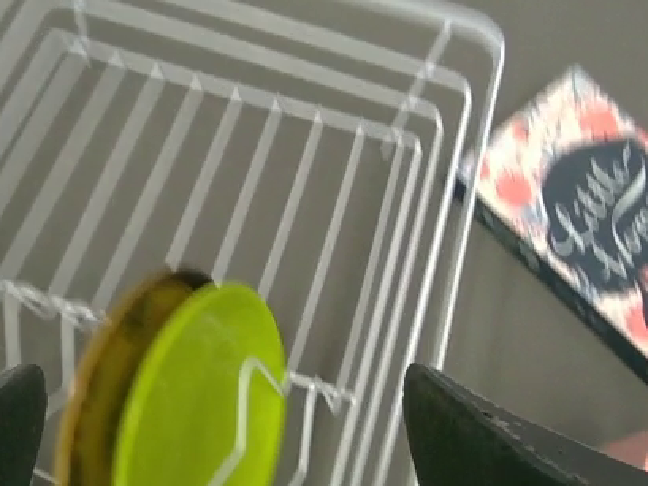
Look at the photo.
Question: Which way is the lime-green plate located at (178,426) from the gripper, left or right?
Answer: left

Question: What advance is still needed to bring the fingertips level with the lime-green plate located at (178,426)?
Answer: around 49 millimetres

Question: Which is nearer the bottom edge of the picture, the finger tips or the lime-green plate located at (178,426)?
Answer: the lime-green plate located at (178,426)

